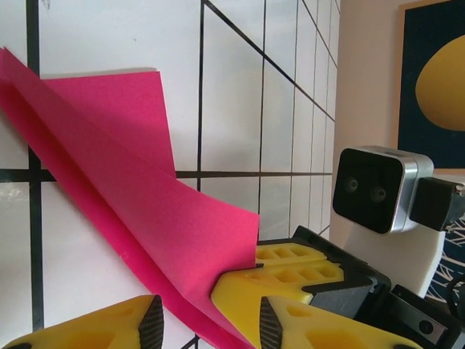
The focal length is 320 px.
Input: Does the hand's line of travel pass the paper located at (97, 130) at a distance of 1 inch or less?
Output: Nope
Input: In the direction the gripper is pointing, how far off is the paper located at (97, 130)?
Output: 0.033 meters more.
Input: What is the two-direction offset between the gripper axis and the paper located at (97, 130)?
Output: It's 0.037 meters to the left and 0.045 meters up.
